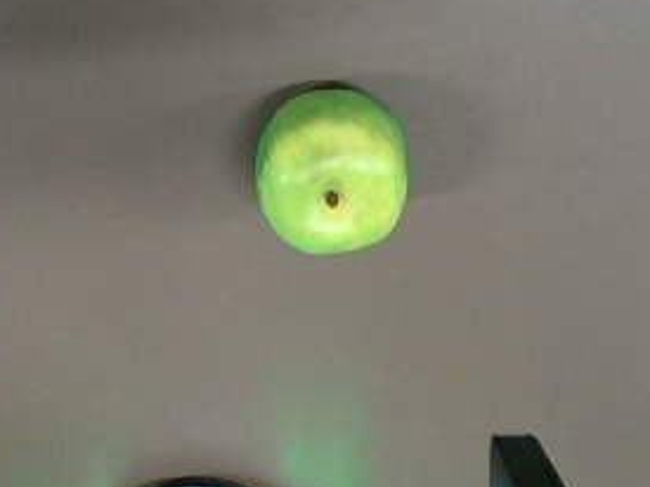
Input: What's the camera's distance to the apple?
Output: Looks like 43.8 cm.
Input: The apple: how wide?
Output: Around 7.4 cm, I'd say.
